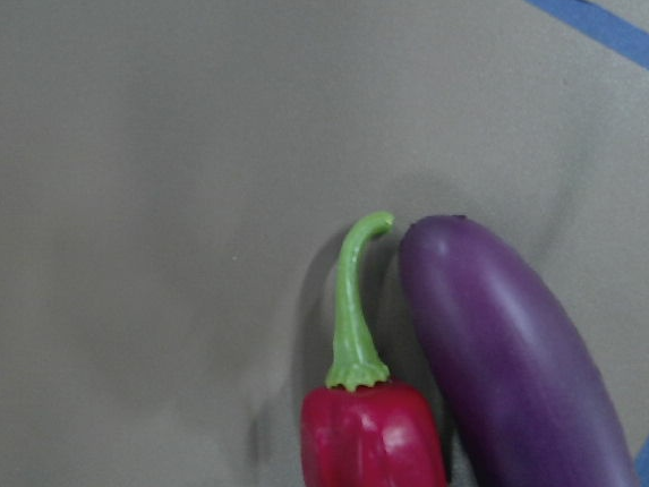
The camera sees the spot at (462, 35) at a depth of 16.6 cm.
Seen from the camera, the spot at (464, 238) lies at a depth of 14.3 cm.
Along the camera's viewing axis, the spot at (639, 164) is 16.7 cm out.
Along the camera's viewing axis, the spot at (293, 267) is 16.9 cm out.
